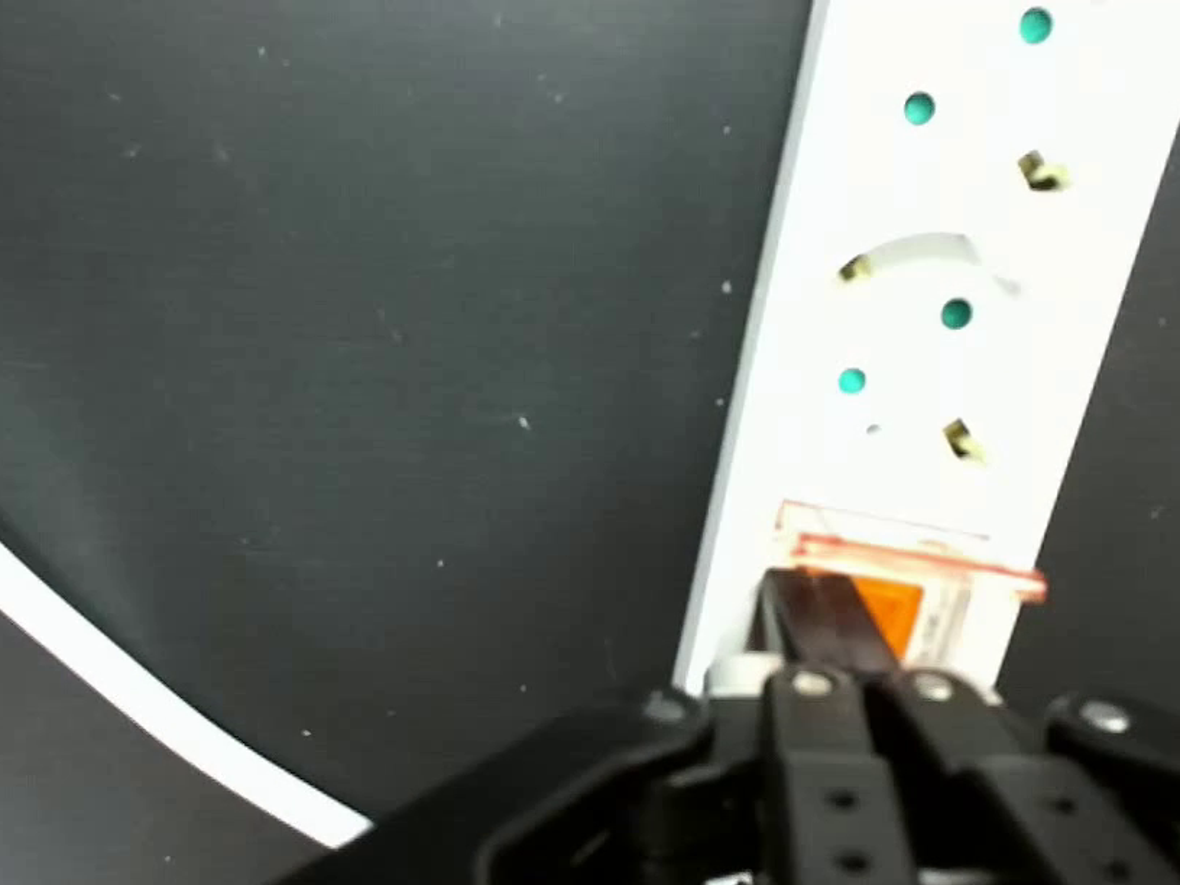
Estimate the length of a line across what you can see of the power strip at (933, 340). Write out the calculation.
True size ≈ 5.5 cm
Opposite edges: (752, 303), (1095, 374)
Size in pixels = sqrt((1095 - 752)^2 + (374 - 303)^2) = 350 px
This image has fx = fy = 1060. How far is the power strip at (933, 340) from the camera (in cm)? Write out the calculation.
Depth = focal length * true size / size in pixels = 1060 * 5.5 / 350 = 16.7 cm
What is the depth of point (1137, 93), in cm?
15.5
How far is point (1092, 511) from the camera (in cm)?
19.9
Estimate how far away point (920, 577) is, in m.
0.166
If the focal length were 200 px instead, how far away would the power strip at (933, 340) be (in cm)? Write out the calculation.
Depth = focal length * true size / size in pixels = 200 * 5.5 / 350 = 3.1 cm
